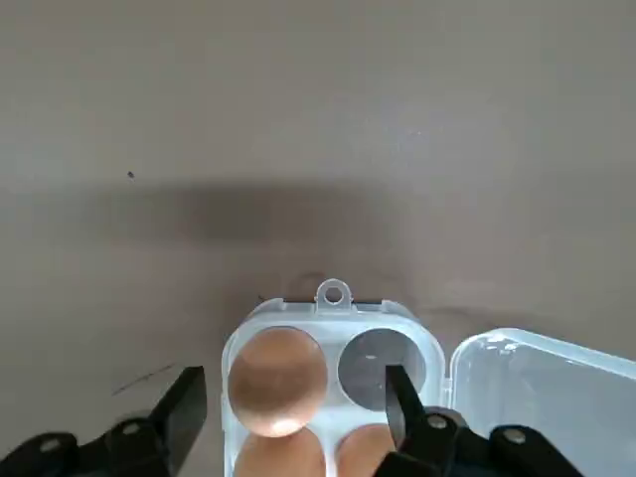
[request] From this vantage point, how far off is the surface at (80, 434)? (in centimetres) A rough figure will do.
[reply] Roughly 22 cm from the viewpoint.
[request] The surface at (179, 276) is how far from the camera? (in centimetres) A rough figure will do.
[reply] It's roughly 20 cm from the lens.
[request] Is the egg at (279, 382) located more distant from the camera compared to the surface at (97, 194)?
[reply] No
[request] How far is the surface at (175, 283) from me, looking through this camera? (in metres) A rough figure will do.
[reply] That's 0.21 m.
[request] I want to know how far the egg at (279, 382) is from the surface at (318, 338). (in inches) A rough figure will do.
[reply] Roughly 1 in.
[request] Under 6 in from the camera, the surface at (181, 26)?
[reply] No
